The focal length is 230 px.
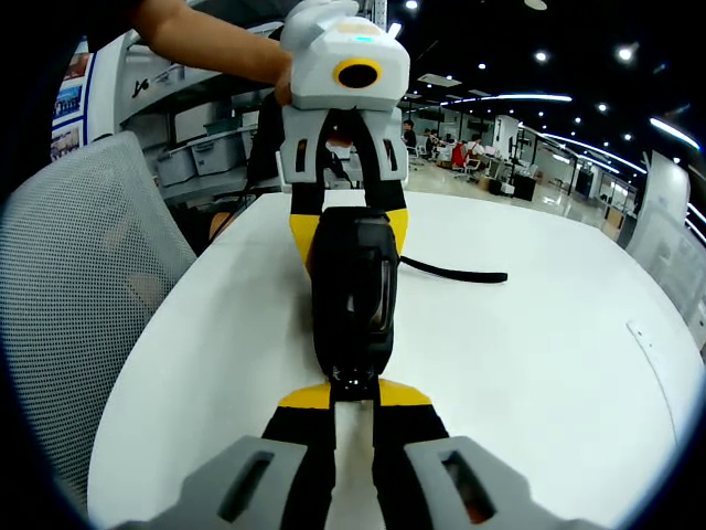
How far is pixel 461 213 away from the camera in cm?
39.8

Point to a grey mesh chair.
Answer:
(88, 275)

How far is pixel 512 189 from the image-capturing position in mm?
3638

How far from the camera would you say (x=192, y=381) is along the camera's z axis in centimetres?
11.7

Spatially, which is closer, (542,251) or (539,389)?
(539,389)

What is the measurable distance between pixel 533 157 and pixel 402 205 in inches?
254.39

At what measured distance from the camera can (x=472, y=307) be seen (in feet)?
0.628

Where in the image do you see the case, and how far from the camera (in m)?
[353,287], 0.110 m

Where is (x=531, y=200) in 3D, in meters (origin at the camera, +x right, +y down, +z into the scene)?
(3.536, -1.469, 3.631)

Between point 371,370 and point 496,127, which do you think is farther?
point 496,127

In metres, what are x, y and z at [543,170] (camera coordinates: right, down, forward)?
(4.524, -2.484, 3.936)

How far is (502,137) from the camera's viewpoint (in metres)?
4.369

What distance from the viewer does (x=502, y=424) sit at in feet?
0.332

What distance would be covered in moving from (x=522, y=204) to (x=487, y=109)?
10.505 feet

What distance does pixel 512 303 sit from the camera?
19.6 centimetres

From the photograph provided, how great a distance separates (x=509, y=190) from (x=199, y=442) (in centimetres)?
501.3

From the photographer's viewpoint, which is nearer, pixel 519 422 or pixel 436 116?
pixel 519 422

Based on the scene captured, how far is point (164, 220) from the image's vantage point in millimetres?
208
